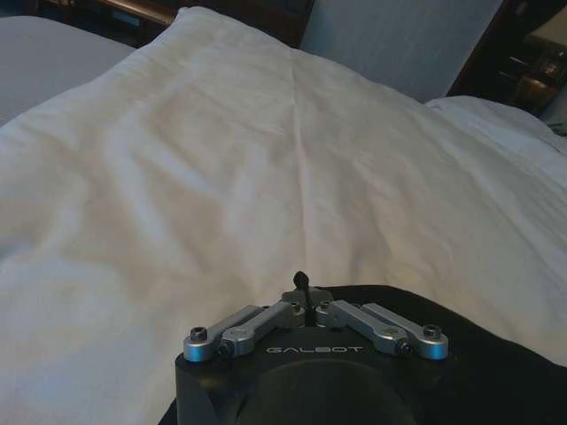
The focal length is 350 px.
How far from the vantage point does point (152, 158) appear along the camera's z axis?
0.332 meters

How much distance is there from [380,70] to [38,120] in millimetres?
3315

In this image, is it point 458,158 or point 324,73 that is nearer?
point 458,158

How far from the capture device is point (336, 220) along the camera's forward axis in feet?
1.132

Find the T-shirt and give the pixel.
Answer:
(496, 371)

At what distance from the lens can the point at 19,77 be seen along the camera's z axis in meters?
0.734

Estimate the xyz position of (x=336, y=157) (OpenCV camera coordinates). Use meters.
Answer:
(0.071, -0.085, 0.496)

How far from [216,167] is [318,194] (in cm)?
11.0

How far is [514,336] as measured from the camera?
13.17 inches

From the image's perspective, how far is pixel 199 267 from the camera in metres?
0.244

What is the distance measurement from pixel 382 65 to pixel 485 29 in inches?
35.96

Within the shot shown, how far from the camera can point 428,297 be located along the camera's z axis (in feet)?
1.059

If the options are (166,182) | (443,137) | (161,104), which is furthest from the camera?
(443,137)

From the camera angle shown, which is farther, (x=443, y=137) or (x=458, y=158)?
(x=443, y=137)

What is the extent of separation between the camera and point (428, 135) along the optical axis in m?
0.849

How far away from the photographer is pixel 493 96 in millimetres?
3081

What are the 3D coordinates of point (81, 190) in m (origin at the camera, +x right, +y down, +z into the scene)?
(-0.155, -0.020, 0.264)

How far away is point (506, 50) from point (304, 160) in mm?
3394
